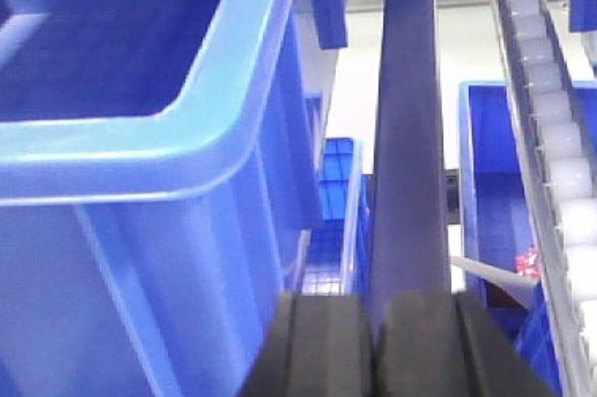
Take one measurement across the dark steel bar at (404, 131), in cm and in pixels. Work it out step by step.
Actual span ≈ 3.8 cm
Opposite edges: (376, 131), (442, 131)
Apparent span = 442 - 376 = 66 px
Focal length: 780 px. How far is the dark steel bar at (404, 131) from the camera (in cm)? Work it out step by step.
Distance = focal length * actual span / apparent span = 780 * 3.8 / 66 = 44.9 cm
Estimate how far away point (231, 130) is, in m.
0.198
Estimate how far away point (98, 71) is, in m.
0.587
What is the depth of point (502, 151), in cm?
126.6
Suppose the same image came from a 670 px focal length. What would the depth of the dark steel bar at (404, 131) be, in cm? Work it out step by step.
Distance = focal length * actual span / apparent span = 670 * 3.8 / 66 = 38.6 cm
